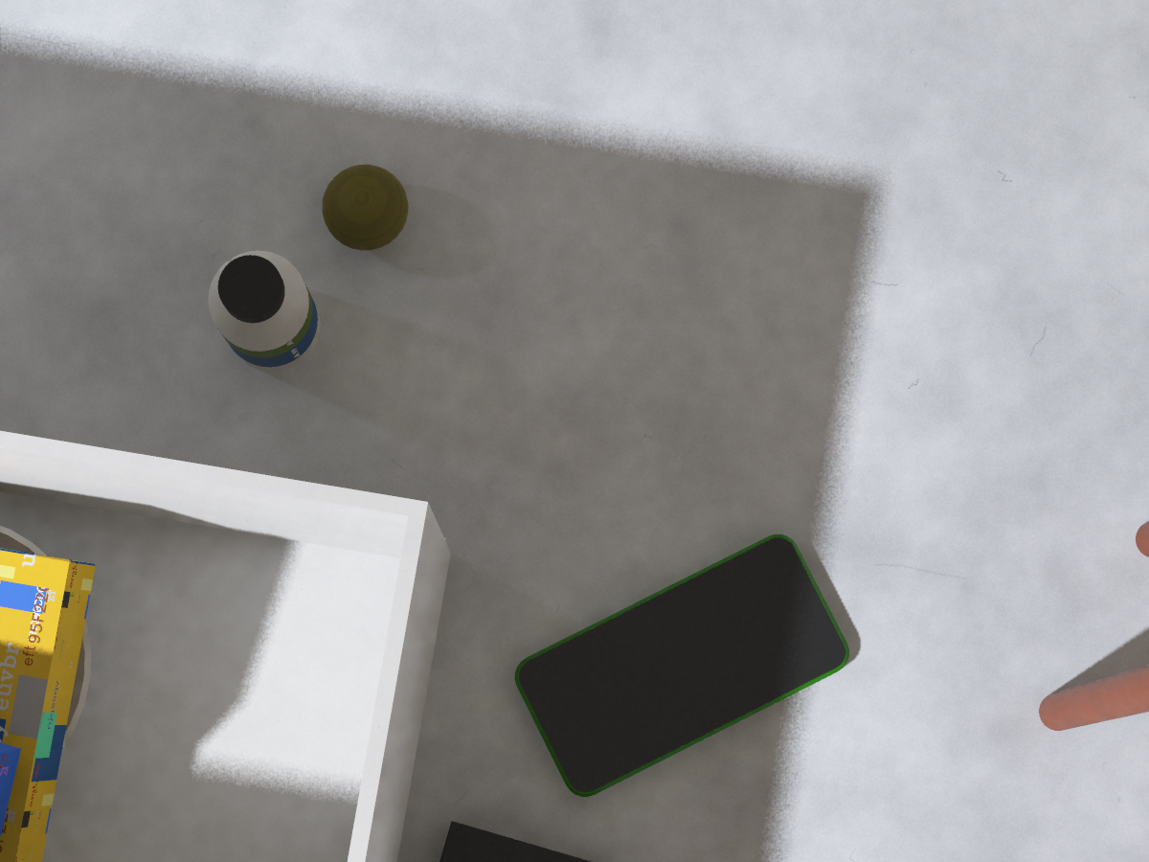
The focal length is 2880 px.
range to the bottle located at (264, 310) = 1.34 m
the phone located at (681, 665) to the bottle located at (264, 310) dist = 0.27 m
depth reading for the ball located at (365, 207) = 1.41 m
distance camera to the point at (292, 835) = 1.41 m
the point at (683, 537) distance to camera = 1.43 m
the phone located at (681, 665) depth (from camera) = 1.41 m
